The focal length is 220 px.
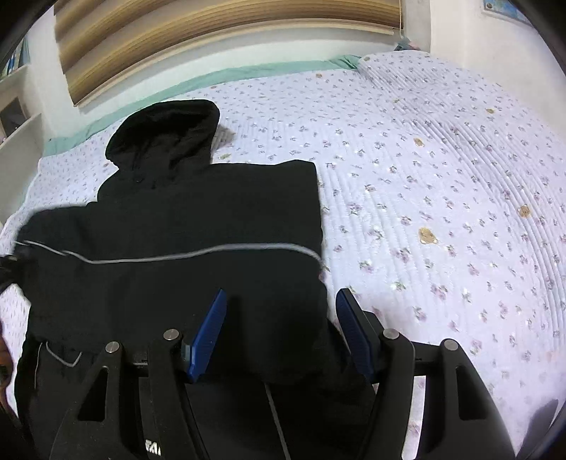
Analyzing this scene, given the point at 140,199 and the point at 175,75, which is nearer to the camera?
the point at 140,199

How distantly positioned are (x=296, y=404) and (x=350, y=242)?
0.159 m

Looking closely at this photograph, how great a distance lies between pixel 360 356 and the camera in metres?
0.075

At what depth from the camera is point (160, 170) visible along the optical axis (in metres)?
0.282

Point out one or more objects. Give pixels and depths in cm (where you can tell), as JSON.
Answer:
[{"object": "lilac flowered bedspread", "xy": [442, 176], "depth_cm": 25.6}, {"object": "wooden slatted headboard", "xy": [212, 32]}, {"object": "black hooded jacket", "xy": [198, 219], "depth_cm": 20.8}]

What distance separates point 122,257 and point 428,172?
41.6 centimetres

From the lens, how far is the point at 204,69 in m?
0.588

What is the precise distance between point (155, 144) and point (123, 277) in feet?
1.019

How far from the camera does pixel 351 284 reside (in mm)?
188

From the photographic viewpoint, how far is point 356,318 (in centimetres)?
8.9

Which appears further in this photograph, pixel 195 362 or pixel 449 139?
pixel 449 139

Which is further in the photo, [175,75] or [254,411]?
[175,75]

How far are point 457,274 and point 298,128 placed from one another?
34.9 cm

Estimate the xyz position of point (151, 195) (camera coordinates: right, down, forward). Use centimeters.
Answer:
(-16.8, -5.1, 23.9)

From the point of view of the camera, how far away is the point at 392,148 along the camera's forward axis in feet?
1.001

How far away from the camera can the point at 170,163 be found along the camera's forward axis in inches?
11.28

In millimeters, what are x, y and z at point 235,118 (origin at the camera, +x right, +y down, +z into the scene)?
(-110, -270, 443)

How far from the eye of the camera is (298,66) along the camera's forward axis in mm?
575
